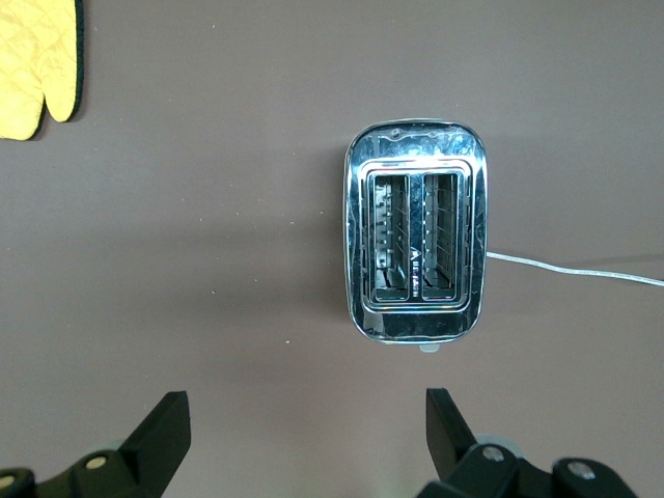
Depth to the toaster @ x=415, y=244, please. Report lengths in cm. 44.5 centimeters, roughly.
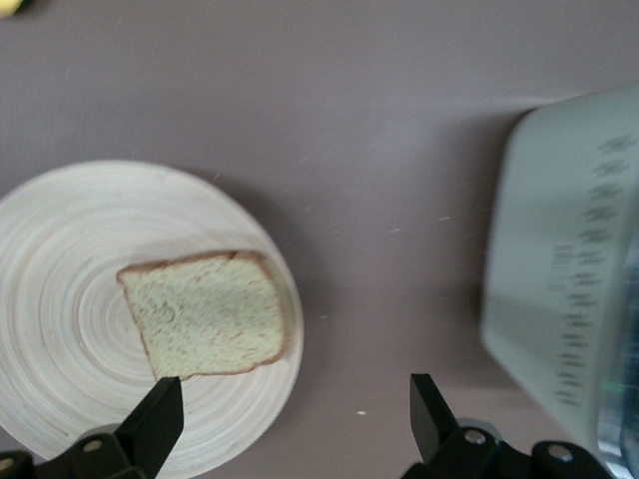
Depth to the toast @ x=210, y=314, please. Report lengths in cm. 33.0 centimeters, roughly.
